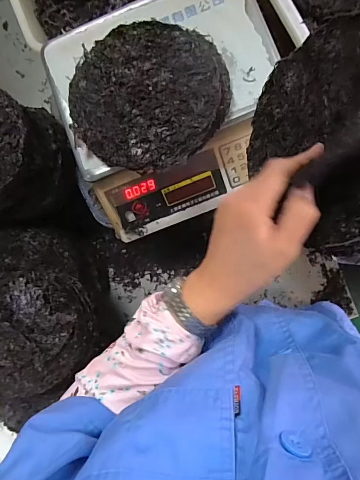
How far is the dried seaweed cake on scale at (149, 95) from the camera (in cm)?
49.6
